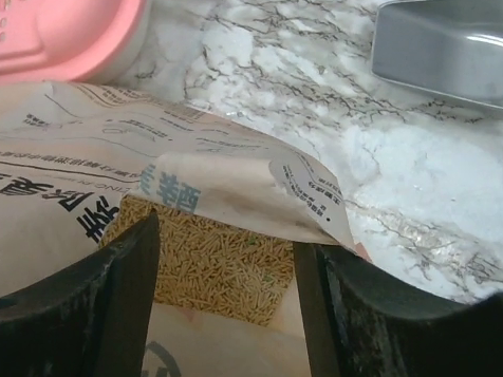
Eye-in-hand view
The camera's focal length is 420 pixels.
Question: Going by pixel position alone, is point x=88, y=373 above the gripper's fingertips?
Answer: No

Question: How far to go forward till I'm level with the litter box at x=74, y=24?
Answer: About 136 mm

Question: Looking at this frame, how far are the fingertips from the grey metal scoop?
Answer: About 265 mm

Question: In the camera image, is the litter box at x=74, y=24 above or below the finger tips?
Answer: Above

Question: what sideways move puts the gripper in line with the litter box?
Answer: 89 mm to the left

